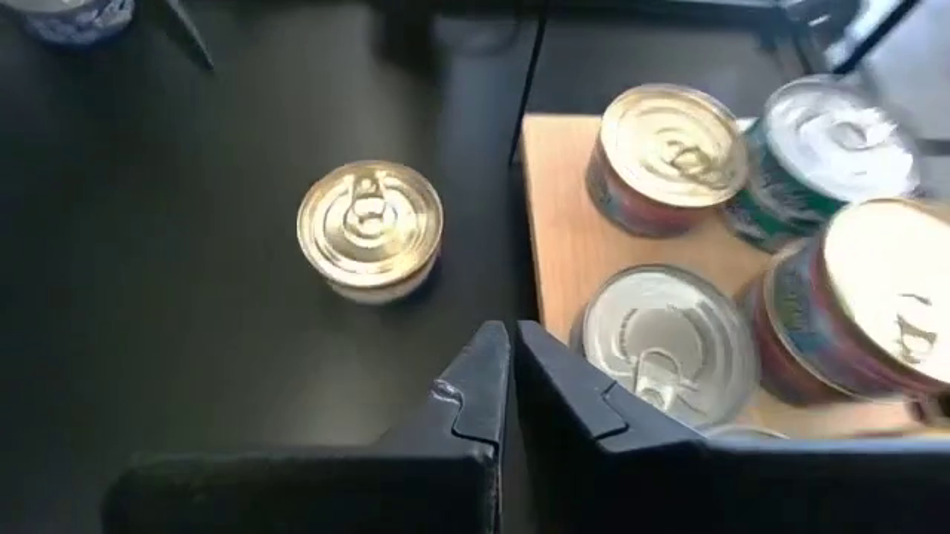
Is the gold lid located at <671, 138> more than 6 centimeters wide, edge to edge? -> Yes
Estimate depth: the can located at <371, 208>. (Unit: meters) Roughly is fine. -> Approximately 0.29 meters.
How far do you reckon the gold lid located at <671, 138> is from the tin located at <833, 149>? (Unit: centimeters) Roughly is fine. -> That's roughly 9 centimeters.
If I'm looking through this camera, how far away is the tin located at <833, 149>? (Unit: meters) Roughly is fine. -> Around 0.26 meters.
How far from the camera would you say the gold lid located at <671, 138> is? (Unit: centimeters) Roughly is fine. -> It's 27 centimeters away.
